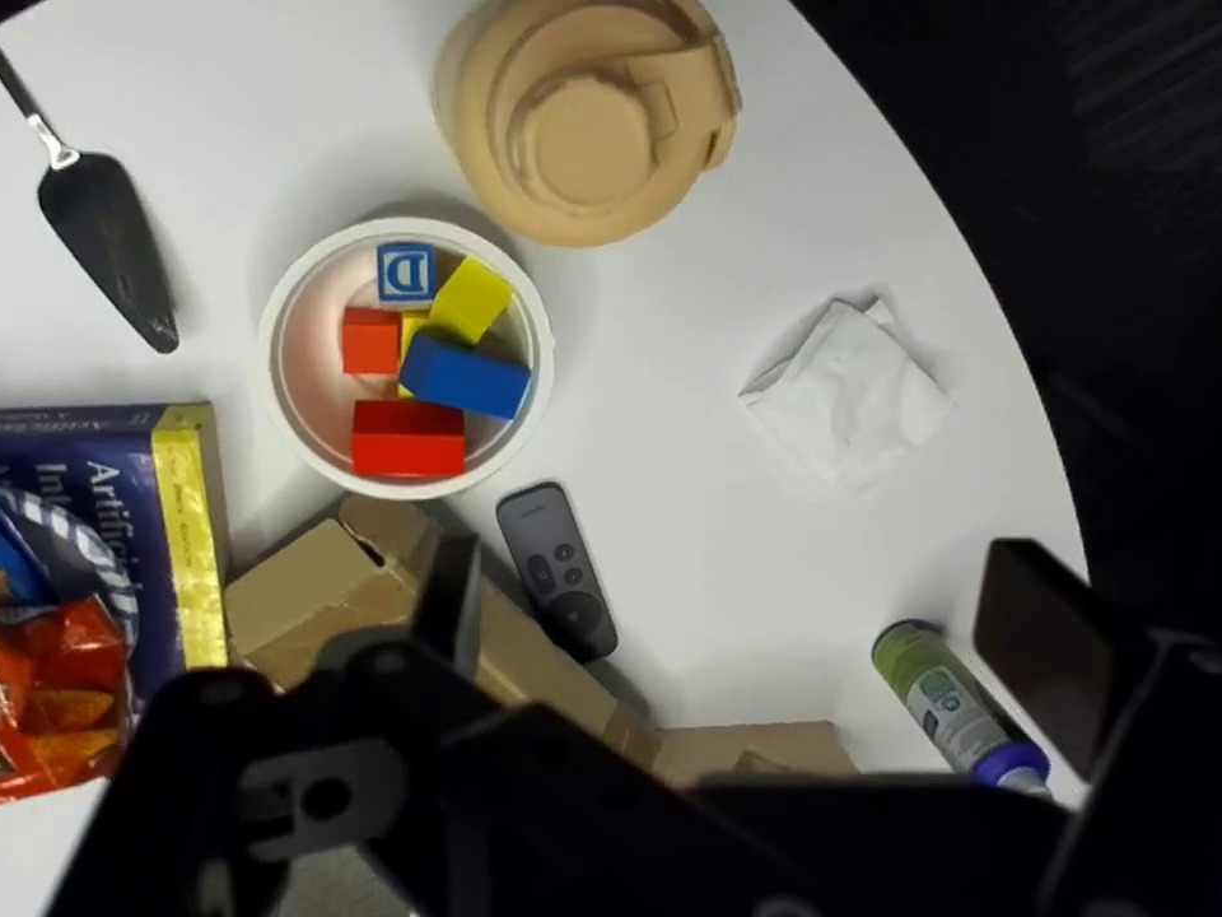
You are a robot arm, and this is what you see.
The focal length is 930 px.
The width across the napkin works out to one hundred ten millimetres.
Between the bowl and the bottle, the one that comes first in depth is the bottle.
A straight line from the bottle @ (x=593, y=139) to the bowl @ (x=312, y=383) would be two hundred ninety-five millimetres long.
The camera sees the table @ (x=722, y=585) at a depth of six hundred fifty-eight millimetres.
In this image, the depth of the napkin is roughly five hundred seventy-eight millimetres.
